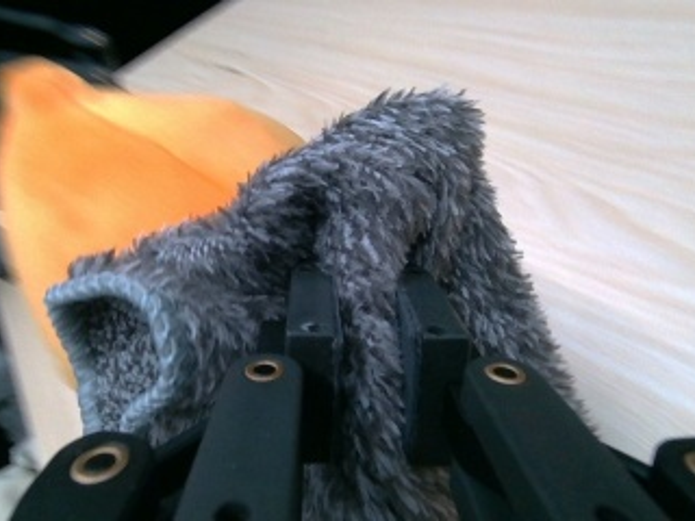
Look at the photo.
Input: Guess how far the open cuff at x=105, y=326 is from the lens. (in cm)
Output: Its depth is about 9.1 cm.
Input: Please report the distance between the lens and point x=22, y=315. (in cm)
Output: Roughly 28.2 cm from the viewpoint.
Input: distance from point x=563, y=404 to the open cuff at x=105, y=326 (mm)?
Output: Around 82 mm.
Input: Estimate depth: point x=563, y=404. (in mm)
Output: Roughly 64 mm.
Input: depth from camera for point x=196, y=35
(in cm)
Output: Estimated at 54.7 cm.
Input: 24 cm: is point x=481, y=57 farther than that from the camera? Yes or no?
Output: Yes
